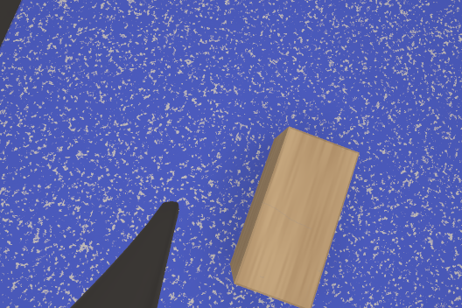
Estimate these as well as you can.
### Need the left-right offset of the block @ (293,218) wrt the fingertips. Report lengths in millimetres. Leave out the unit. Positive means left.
+10

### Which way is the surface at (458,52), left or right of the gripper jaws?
right

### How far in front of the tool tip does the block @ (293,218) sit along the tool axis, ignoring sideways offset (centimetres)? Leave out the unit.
5.7

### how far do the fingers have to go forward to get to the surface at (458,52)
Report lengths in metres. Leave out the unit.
0.177

